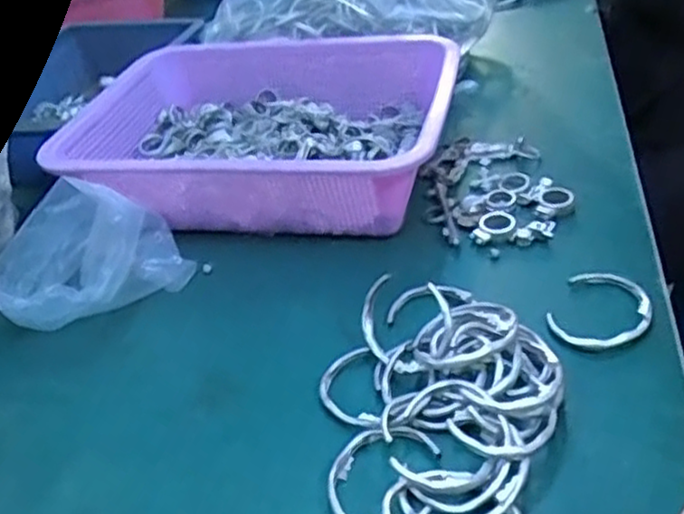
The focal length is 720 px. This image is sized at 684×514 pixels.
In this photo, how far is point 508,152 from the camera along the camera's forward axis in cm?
60.2

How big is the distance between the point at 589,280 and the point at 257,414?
227mm

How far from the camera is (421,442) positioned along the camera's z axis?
38.3cm

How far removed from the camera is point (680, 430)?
0.376 m

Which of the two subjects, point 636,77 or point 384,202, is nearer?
point 384,202

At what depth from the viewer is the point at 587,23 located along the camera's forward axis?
81.3 cm

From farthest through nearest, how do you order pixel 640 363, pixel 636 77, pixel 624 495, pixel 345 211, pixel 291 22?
pixel 636 77
pixel 291 22
pixel 345 211
pixel 640 363
pixel 624 495

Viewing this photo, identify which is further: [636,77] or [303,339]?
[636,77]

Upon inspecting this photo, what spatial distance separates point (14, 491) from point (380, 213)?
286mm

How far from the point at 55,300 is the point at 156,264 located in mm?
75

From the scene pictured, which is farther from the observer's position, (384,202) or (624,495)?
(384,202)

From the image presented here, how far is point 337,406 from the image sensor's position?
40.8cm

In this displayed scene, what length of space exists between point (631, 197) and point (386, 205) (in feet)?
0.622

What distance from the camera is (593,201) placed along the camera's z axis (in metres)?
0.539

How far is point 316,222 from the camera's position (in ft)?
1.757

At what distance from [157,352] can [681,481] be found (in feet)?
1.046

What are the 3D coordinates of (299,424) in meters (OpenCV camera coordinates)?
(-0.024, 0.096, 0.413)

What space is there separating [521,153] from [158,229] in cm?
29.9

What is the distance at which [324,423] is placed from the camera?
40.7cm

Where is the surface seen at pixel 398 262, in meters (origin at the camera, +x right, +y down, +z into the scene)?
(0.040, 0.004, 0.506)

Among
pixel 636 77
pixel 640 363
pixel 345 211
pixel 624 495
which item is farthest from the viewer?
pixel 636 77

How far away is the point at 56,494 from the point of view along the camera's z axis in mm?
390

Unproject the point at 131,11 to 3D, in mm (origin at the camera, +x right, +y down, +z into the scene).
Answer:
(-271, -316, 927)
